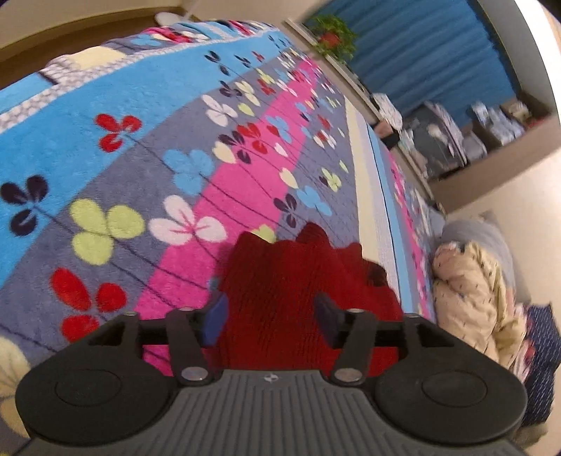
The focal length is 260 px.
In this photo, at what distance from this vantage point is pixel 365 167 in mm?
860

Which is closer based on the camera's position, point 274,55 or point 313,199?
point 313,199

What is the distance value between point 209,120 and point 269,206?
15.7cm

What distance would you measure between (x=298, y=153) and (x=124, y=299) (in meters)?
0.435

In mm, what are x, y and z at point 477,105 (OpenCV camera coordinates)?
(2142, -1364, 1847)

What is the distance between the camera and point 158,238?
22.1cm

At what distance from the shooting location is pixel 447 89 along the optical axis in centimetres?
186.8

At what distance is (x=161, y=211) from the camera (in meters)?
0.235

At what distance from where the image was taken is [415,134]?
1933mm

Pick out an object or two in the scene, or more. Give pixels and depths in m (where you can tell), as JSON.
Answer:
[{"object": "bed", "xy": [116, 116], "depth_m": 0.231}, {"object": "potted plant", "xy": [333, 33], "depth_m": 1.507}, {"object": "red knit sweater", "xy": [298, 280]}]

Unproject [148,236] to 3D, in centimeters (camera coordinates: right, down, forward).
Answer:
(-11.1, 0.1, 21.4)

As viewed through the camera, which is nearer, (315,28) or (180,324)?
(180,324)

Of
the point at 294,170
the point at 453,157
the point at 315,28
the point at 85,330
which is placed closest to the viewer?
the point at 85,330

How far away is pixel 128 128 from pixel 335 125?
742mm

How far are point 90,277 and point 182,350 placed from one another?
0.144 meters

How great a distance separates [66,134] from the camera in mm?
179

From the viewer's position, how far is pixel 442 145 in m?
1.813

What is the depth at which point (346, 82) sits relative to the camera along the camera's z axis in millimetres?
1659
